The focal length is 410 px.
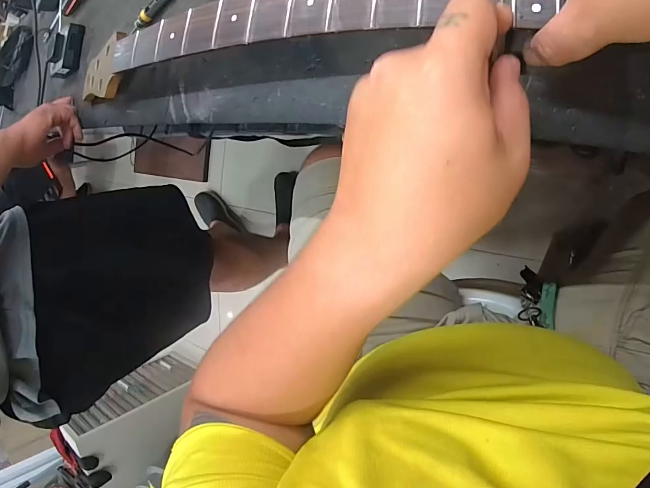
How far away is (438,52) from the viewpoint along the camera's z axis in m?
0.143

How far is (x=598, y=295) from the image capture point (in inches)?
15.32

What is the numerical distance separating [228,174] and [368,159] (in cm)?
127.7

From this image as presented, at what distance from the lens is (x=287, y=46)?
30.3 cm

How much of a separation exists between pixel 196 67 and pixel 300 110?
14.2 centimetres

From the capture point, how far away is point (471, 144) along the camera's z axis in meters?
0.149

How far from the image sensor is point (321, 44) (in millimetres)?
286

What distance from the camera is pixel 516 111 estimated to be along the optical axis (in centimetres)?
16.8

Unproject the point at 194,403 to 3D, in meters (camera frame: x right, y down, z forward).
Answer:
(-0.114, 0.131, 0.312)

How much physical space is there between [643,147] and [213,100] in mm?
350

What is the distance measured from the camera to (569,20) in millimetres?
151

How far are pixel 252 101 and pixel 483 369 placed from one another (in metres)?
0.301

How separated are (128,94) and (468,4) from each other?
0.438 m

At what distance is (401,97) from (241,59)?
0.233 metres

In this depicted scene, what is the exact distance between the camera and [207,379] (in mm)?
294

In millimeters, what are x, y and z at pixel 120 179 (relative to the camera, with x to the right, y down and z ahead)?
(-1000, -281, 1770)

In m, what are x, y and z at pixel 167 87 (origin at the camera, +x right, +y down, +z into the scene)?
(-0.176, -0.159, 0.391)

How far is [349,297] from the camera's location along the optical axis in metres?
0.201
